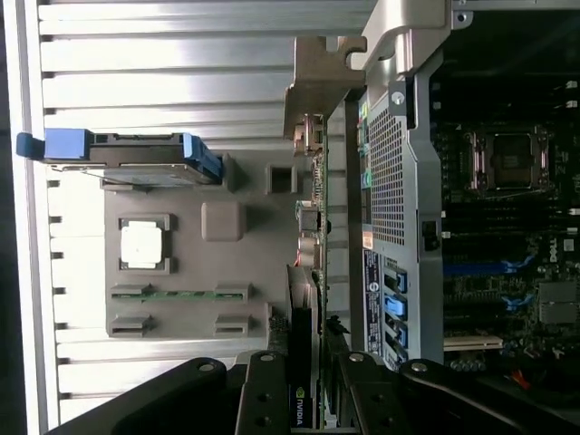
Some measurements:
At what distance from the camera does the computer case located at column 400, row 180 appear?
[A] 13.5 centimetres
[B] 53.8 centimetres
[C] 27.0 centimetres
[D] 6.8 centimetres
C
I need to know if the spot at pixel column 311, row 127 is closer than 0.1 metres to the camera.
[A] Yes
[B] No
B
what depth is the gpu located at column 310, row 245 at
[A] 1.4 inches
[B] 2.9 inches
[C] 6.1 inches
C
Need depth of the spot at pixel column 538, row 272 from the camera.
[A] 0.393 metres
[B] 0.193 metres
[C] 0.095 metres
A
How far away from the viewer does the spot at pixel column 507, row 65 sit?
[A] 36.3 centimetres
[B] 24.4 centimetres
A
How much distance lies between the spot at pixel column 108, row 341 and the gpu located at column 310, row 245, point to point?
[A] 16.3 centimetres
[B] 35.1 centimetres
B
